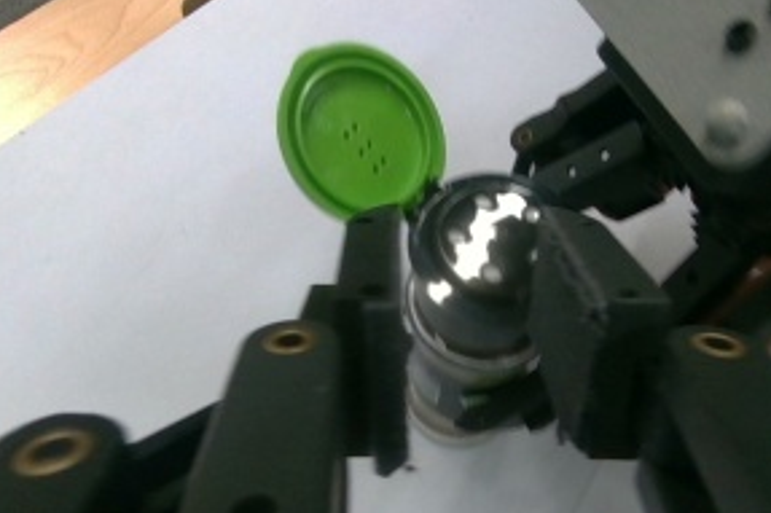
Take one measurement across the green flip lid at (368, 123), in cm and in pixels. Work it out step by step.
Physical span ≈ 3.8 cm
Opposite edges: (279, 145), (436, 108)
Apparent span = sqrt((436 - 279)^2 + (145 - 108)^2) = 161 px
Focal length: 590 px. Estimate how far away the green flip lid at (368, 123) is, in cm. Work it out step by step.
Distance from the camera = focal length * physical span / apparent span = 590 * 3.8 / 161 = 13.9 cm
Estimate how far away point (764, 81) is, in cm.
8.7
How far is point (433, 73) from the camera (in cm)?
30.8
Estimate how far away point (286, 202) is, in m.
0.26
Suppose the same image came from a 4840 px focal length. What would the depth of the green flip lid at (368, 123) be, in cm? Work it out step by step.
Distance from the camera = focal length * physical span / apparent span = 4840 * 3.8 / 161 = 114.2 cm
